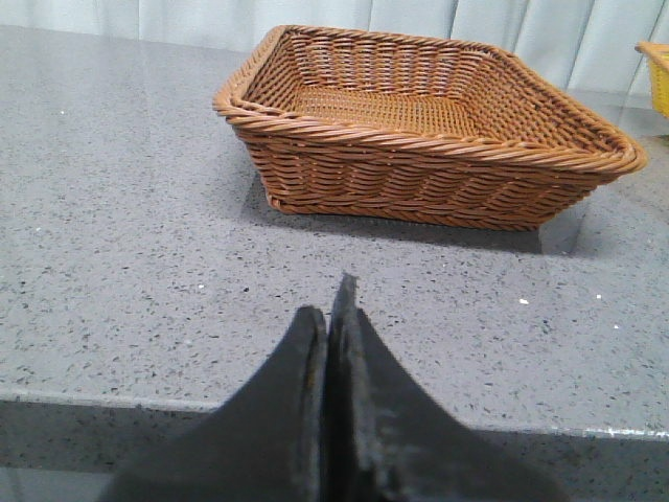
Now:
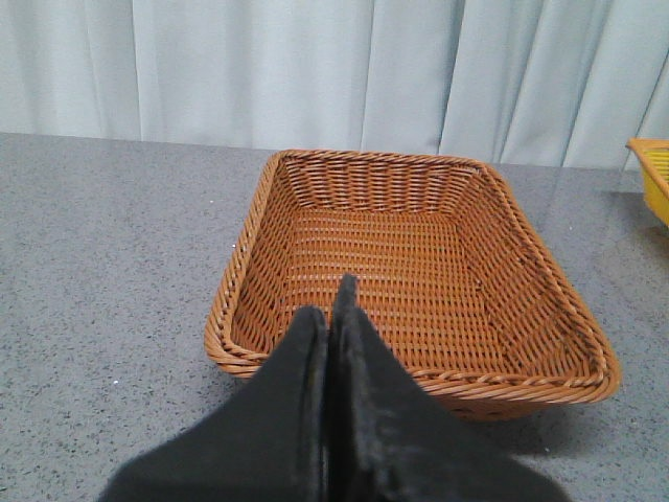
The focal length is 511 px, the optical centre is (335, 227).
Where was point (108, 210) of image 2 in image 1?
[104, 80]
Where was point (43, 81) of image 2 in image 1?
out of view
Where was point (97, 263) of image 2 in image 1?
[94, 110]
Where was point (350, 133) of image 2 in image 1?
hidden
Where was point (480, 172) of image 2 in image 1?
[491, 53]
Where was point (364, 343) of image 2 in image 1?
on the gripper
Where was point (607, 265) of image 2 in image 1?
hidden
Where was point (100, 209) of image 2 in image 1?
[97, 78]
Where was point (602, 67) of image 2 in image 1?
out of view
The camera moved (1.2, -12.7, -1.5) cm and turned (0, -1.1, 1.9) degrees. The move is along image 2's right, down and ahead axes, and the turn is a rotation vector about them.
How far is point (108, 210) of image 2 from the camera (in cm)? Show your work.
Match in image 1: (104, 80)
Lens distortion: small
With the camera's turn undone = (104, 80) rotated by (0, 1.1, -1.9) degrees = (111, 89)
Shift in y = 89 - 210 = -121 px
Pixels from centre = 89 - 227 = -138 px
Depth = (focal length * move down - pixels from centre * move ahead) / shift = (511 * (-12.7) - (-138) * (-1.5)) / (-121) = (-6489.7 - 207) / (-121) = -6696.7 / (-121) = 55.3 cm
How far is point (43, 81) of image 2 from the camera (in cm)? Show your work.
Match in image 1: out of view, so can't triangulate
Estimated depth: about 69.8 cm
